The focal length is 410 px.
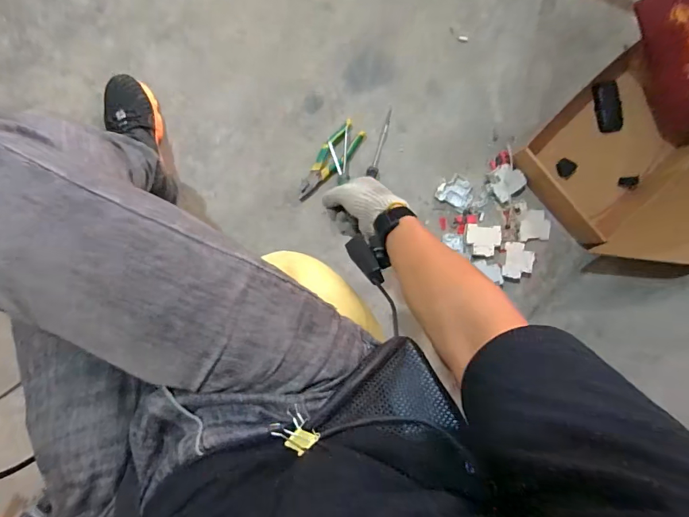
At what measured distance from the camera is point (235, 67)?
0.829m

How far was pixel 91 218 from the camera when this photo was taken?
0.267m

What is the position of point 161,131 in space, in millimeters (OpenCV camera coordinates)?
(-386, -266, 843)

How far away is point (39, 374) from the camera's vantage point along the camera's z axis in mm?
335

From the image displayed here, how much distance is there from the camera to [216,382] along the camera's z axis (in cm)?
32.1

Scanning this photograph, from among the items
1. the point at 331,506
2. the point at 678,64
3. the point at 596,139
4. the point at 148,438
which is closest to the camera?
the point at 331,506

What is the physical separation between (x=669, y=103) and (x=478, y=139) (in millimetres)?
413

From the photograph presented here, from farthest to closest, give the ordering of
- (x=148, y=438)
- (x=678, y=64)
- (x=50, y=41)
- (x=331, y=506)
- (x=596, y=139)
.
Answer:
(x=596, y=139) → (x=678, y=64) → (x=50, y=41) → (x=148, y=438) → (x=331, y=506)

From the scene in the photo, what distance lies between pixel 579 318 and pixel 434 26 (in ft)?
2.263

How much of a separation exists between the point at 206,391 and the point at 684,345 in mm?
640

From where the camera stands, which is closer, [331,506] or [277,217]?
[331,506]

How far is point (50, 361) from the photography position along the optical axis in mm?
337

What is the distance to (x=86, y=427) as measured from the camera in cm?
32.6

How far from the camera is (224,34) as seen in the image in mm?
818

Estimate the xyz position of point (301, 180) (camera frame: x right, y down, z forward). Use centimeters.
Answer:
(-9.5, -16.9, 87.7)

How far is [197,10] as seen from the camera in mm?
810

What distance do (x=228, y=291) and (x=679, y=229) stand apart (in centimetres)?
85.4

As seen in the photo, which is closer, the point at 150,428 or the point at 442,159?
the point at 150,428

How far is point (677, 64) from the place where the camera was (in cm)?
88.5

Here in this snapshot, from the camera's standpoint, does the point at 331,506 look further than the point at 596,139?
No

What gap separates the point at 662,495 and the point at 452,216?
764mm

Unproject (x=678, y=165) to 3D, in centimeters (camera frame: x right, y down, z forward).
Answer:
(70.4, -19.6, 89.3)

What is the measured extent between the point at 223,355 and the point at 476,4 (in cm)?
96.9
